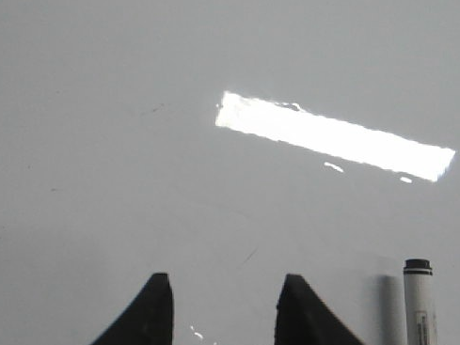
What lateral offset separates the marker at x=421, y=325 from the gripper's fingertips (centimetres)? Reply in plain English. Lining my fingers up with the marker at x=421, y=325 takes a sideways move of 10.4 cm to the right.
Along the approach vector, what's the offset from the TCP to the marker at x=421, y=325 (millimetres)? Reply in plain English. Moving straight along its axis, the tool tip reaches the level of the marker at x=421, y=325 after 106 mm.
